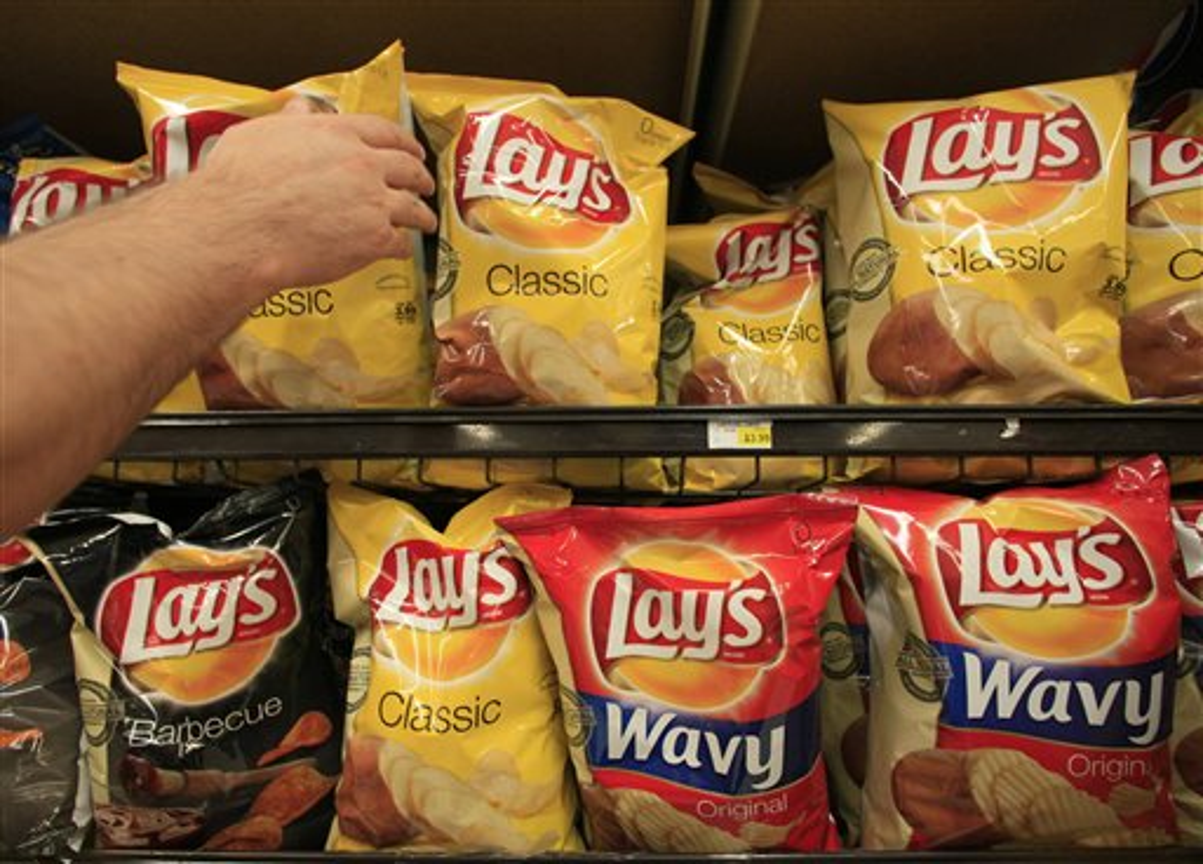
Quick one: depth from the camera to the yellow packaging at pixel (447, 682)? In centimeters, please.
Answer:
approx. 80.0cm
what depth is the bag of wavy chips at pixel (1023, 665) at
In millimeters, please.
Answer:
approx. 782mm
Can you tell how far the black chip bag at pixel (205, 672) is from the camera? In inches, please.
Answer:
approx. 31.8in
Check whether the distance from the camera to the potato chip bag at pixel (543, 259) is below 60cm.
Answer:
no
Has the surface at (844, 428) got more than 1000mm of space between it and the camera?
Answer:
no
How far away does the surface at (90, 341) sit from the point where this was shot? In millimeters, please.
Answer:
approx. 497mm
